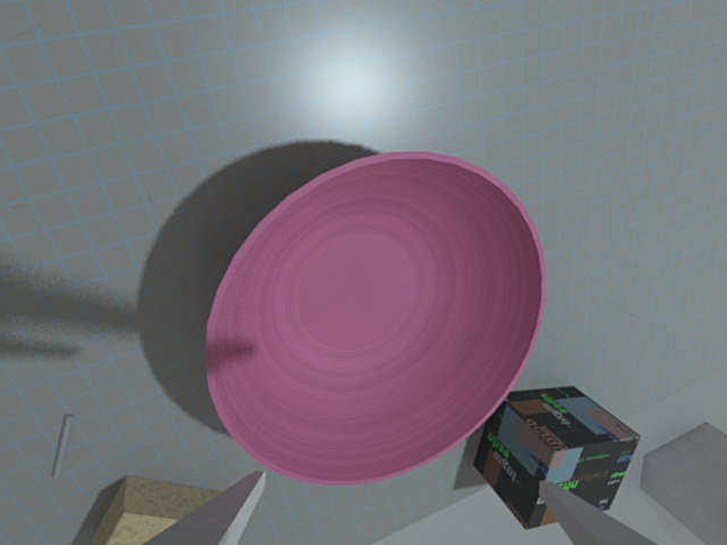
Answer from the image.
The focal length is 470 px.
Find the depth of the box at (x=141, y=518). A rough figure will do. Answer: 10 inches
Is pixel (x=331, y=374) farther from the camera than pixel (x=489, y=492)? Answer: no
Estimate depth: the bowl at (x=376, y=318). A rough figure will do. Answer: 11 inches
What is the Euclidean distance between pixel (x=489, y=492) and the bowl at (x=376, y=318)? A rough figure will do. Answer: 60 inches
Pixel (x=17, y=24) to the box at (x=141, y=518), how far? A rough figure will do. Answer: 9 inches
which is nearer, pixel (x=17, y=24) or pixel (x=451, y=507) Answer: pixel (x=17, y=24)
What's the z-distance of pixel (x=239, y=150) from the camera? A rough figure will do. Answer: 9 inches
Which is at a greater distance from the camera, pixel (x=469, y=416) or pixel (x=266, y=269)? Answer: pixel (x=469, y=416)
